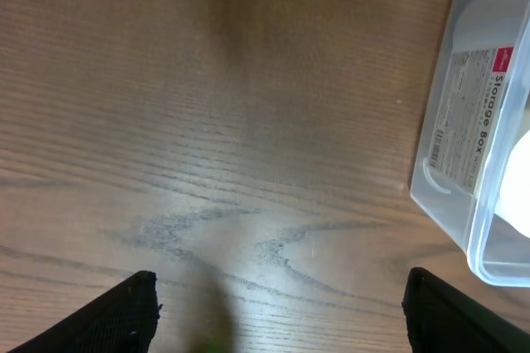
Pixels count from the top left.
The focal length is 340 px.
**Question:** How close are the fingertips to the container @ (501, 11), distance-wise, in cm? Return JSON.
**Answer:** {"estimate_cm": 19.0}

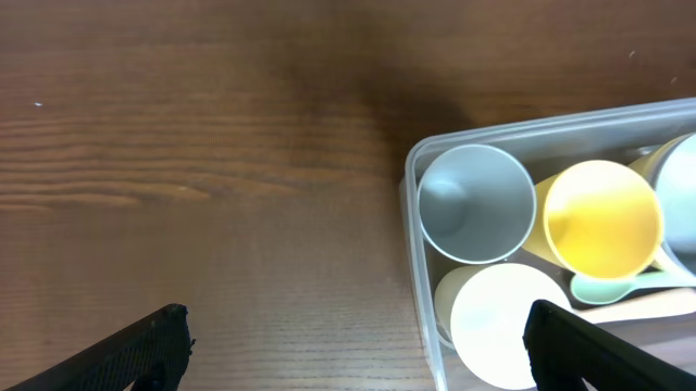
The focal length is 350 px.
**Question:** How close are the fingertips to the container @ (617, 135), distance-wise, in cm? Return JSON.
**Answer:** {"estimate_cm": 26.2}

